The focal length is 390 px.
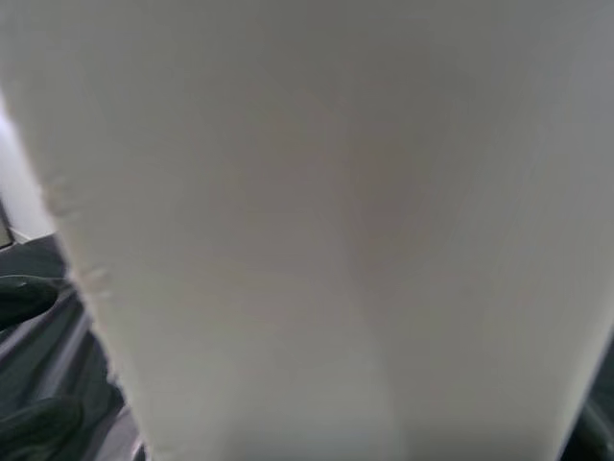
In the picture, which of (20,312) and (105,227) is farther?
(20,312)

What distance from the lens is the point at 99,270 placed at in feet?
0.17

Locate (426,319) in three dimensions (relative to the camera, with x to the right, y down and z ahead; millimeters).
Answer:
(16, 13, 52)

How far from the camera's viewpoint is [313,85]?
40mm

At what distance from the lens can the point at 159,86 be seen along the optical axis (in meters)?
0.04

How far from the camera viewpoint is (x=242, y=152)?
0.141ft

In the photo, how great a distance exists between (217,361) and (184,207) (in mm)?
24

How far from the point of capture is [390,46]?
0.123ft

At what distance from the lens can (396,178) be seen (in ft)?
0.14

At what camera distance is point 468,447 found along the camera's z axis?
6.3 cm

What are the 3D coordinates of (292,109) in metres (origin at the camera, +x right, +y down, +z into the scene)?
(-0.002, -0.012, 0.041)

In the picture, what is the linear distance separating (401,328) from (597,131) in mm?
32

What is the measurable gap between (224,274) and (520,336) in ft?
0.13

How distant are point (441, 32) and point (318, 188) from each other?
20mm

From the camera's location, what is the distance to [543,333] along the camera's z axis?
0.05 m

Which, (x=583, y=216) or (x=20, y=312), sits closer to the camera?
(x=583, y=216)

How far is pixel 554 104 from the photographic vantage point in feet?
0.13

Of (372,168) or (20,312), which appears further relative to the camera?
(20,312)

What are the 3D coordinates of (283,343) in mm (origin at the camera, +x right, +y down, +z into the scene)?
(-3, 17, 54)
